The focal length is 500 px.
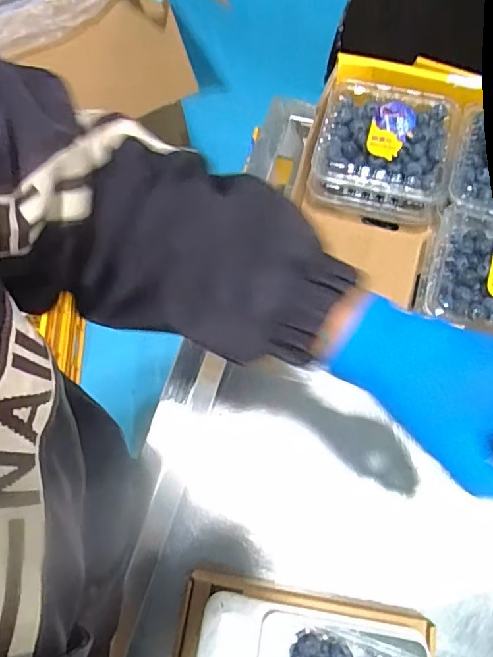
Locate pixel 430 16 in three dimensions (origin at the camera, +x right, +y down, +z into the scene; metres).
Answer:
(0.536, -0.911, 1.451)

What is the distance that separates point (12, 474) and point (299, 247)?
0.564ft

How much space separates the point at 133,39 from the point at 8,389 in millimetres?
1205

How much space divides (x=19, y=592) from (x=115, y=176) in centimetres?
20.5

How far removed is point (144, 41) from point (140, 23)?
0.137ft

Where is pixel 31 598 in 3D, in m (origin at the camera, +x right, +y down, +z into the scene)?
(-0.079, 0.100, 0.184)

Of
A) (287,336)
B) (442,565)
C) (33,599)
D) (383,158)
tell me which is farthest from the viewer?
(442,565)

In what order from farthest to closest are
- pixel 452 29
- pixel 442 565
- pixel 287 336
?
1. pixel 452 29
2. pixel 442 565
3. pixel 287 336

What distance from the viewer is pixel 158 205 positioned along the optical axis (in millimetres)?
277

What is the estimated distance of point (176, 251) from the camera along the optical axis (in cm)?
26.8

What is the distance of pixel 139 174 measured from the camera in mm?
281

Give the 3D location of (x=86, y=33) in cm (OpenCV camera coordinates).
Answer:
(-36.2, -66.8, 112.6)

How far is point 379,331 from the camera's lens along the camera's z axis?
0.866 ft

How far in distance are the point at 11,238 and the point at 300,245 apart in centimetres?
14.2

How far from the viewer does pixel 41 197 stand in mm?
224

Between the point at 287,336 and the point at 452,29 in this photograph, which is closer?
the point at 287,336

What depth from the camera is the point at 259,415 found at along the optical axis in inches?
29.63

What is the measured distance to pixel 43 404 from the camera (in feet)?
0.66

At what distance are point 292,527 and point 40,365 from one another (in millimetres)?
588

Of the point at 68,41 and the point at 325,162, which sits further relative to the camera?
the point at 68,41

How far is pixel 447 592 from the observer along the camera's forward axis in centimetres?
59.9

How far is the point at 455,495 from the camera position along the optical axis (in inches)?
25.27
